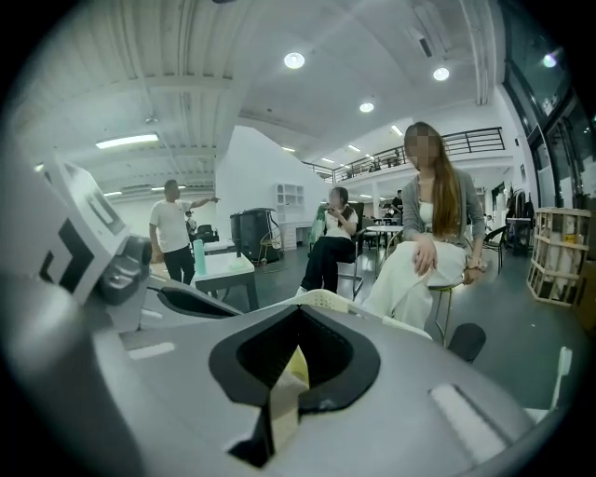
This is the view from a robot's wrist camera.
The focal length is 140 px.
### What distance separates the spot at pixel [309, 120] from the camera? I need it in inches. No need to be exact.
188 in.

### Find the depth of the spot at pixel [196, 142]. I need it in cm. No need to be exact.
222 cm.

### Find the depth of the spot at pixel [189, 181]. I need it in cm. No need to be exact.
386 cm.

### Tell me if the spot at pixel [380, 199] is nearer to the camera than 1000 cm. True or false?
True.

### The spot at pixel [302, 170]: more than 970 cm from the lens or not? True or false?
False.

